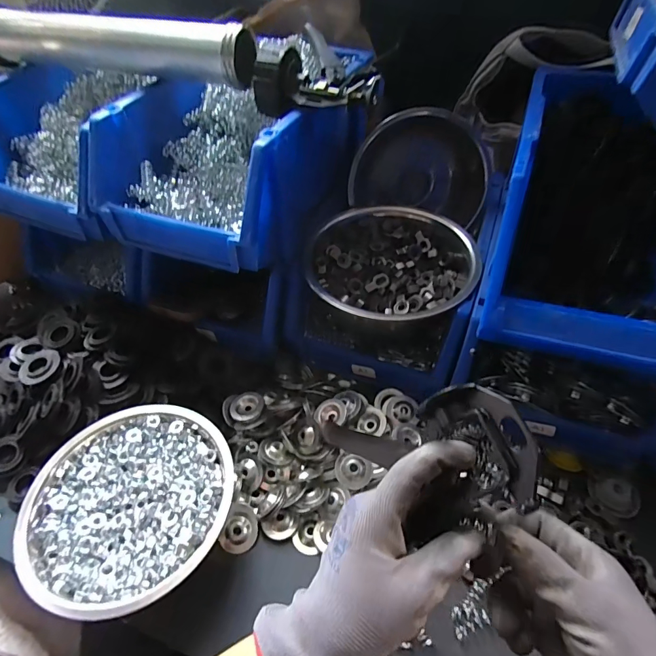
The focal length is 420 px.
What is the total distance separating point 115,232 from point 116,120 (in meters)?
0.115

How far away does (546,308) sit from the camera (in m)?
0.365

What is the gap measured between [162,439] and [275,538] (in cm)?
15.4

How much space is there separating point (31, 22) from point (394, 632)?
2.427ft

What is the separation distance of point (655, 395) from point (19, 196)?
0.699 meters

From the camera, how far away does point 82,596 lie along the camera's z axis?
1.134 ft

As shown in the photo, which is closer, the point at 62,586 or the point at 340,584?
the point at 340,584

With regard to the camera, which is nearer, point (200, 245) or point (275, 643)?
point (275, 643)

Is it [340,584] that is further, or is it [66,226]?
[66,226]

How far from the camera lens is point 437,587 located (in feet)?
0.767

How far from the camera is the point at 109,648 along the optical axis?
1.740ft

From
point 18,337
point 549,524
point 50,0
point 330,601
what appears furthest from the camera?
point 50,0

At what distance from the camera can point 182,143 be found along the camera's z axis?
512mm

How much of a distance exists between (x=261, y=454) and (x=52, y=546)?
0.200 metres

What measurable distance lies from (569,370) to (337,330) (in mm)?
272

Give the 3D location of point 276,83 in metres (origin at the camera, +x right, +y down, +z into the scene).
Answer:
(-0.050, -0.240, 0.408)

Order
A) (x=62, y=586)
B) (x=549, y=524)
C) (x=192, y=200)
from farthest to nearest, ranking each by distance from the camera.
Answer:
(x=192, y=200) → (x=62, y=586) → (x=549, y=524)

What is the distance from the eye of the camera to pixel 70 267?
636 mm

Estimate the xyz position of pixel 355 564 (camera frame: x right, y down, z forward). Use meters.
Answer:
(0.015, 0.134, 0.236)

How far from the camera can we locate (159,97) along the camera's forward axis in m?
0.493

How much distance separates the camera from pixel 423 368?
1.622 feet

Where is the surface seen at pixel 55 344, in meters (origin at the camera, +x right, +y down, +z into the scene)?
(-0.342, 0.021, 0.523)

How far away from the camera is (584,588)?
0.743 ft
